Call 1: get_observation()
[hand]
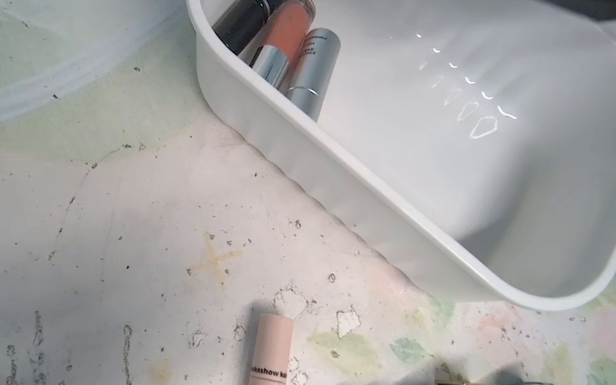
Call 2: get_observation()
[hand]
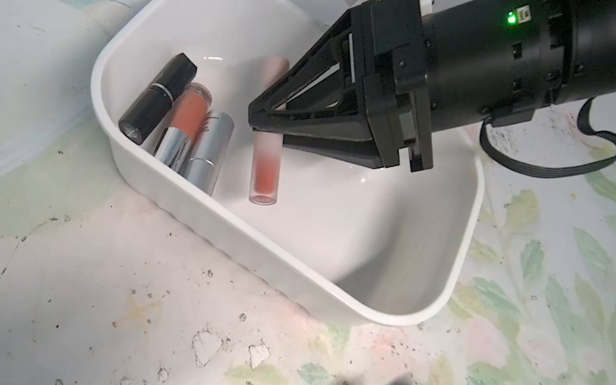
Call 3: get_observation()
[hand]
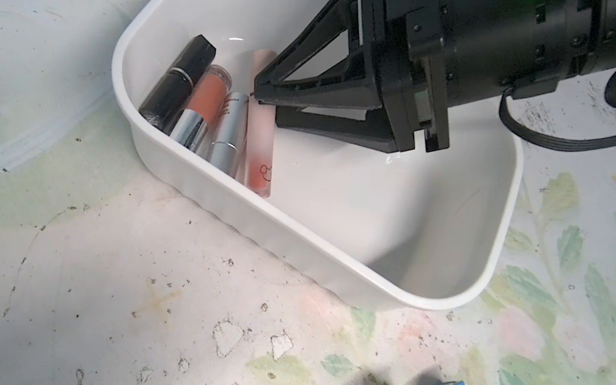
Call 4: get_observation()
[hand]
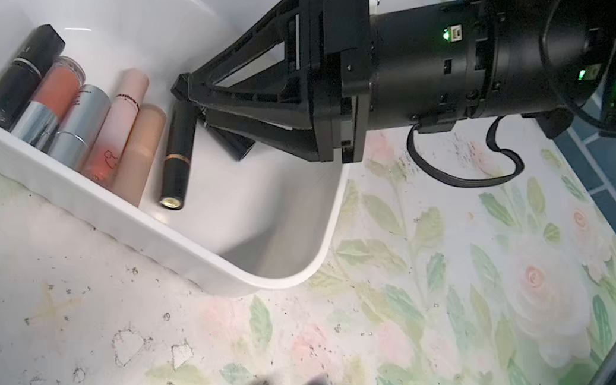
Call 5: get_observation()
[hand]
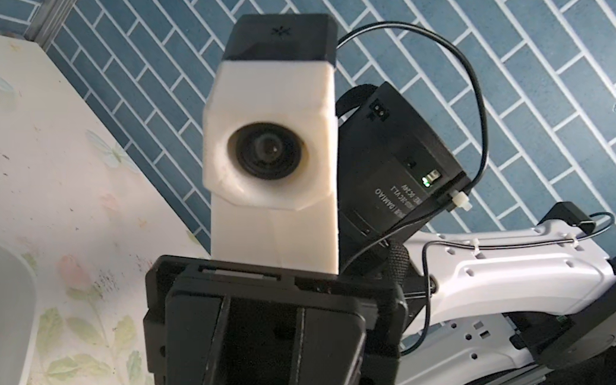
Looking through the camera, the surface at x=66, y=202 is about 49.6 cm away.
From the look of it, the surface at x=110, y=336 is 41.7 cm from the camera.
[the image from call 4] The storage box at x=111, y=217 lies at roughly 21.1 cm from the camera.
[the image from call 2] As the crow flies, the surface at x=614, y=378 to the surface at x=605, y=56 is 28.1 cm.
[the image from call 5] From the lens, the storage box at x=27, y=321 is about 28.7 cm away.
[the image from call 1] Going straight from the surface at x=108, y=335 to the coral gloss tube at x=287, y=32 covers 19.0 cm.
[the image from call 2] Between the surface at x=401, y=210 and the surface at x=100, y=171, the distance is 23.3 cm.
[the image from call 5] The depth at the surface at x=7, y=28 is 65.2 cm.
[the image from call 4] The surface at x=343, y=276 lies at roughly 33.6 cm from the camera.
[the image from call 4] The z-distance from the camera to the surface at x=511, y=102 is 22.3 cm.
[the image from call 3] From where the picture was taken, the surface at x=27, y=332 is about 19.7 cm away.
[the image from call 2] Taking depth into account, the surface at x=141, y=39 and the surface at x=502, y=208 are 32.9 cm apart.
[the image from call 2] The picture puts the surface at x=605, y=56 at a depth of 20.4 cm.
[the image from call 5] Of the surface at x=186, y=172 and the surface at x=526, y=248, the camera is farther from the surface at x=186, y=172.
